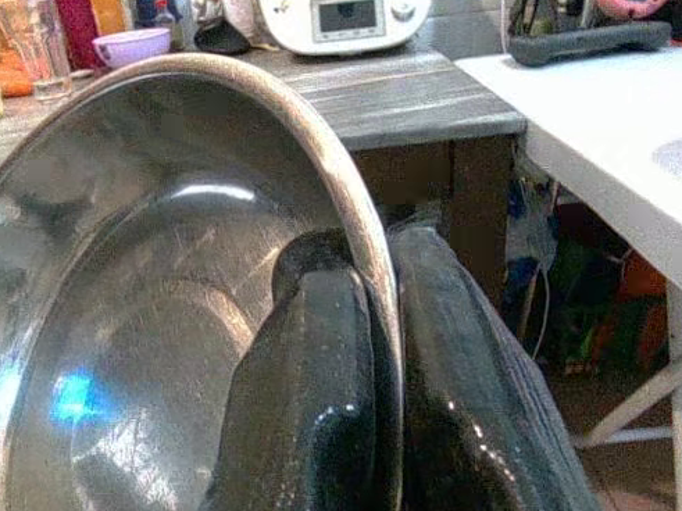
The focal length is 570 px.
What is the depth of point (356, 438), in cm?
6.2
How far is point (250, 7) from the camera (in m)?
1.084
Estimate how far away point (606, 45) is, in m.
0.763
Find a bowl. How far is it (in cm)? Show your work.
Location: (124, 47)
Edge pixels: (98, 54), (170, 38)
Size in the image = sqrt((170 - 98)^2 + (54 - 38)^2) = 74 px
Real size ≈ 12.5 cm
Distance = focal length * real size / size in the image = 570 * 12.5 / 74 = 96.3 cm
